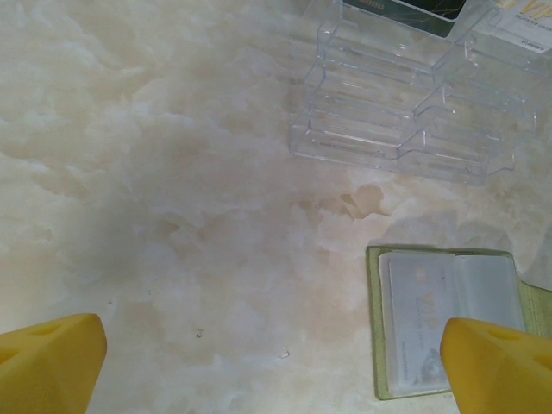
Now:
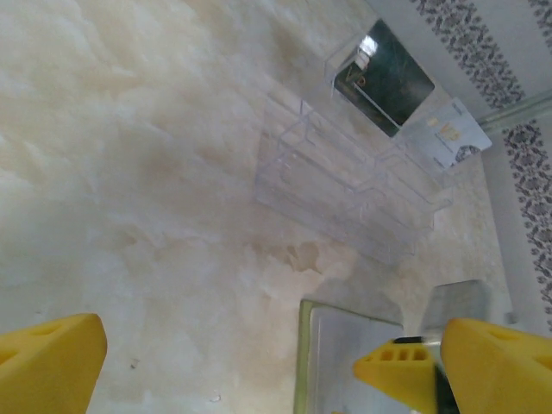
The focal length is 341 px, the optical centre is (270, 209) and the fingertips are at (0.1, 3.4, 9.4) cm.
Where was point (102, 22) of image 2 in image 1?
[101, 30]
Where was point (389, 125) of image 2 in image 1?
[438, 23]
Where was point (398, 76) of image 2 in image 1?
out of view
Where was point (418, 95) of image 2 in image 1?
out of view
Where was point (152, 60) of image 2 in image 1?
[157, 48]
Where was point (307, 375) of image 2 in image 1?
[383, 322]
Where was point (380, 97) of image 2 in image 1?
out of view
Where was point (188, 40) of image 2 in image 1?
[188, 11]
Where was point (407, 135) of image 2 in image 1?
[470, 27]
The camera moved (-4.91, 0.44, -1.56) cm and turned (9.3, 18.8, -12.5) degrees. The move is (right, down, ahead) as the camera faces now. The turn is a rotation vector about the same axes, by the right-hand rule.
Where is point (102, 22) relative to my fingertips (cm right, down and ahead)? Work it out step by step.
Match in image 1: (101, 30)
Lens distortion: small
Corrected for the turn = (101, 30) rotated by (-9.3, -18.8, 12.5) degrees = (2, 16)
Shift in x = 2 - 102 = -100 px
Pixels from centre = 2 - 270 = -268 px
Depth = (focal length * move right - pixels from centre * move ahead) / shift = (341 * (-4.91) - (-268) * (-1.56)) / (-100) = (-1674.31 - 418.08) / (-100) = -2092.39 / (-100) = 20.9 cm
Right of the camera: about -10.5 cm
Down from the camera: about -11.7 cm
From the fingertips = (right, down, depth) - fingertips = (-10.5, -11.7, 20.9) - (0.1, 3.4, 9.4) = (-10.6, -15.1, 11.5) cm
Between the fingers? no
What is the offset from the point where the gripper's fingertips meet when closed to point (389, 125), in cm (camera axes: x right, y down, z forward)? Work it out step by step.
Match in image 1: (438, 23)
Lens distortion: small
Corrected for the turn = (438, 23) rotated by (-9.3, -18.8, 12.5) degrees = (333, 127)
Shift in x = 333 - 389 = -56 px
Pixels from centre = 333 - 270 = 63 px
Depth = (focal length * move right - pixels from centre * move ahead) / shift = (341 * (-4.91) - 63 * (-1.56)) / (-56) = (-1674.31 - (-98.28)) / (-56) = -1576.03 / (-56) = 28.1 cm
Right of the camera: about 9.9 cm
Down from the camera: about -7.0 cm
From the fingertips = (right, down, depth) - fingertips = (9.9, -7.0, 28.1) - (0.1, 3.4, 9.4) = (9.8, -10.4, 18.7) cm
Between the fingers? no
